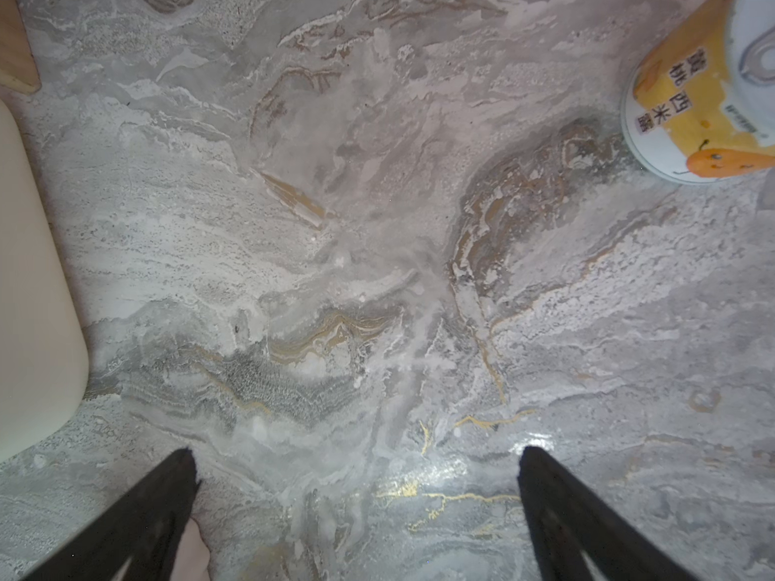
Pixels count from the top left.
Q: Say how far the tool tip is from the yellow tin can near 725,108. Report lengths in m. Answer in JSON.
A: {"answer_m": 0.180}
